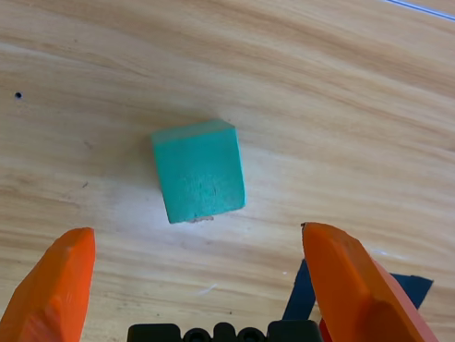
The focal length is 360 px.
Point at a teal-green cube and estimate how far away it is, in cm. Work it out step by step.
Location: (197, 156)
Opposite edges: (159, 178), (241, 162)
Apparent span = sqrt((241 - 159)**2 + (178 - 162)**2) = 84 px
True span ~ 4.0 cm
Distance = focal length * true span / apparent span = 360 * 4.0 / 84 = 17.1 cm
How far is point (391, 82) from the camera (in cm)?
20.6
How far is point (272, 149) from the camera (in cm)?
21.5
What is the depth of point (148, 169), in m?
0.21
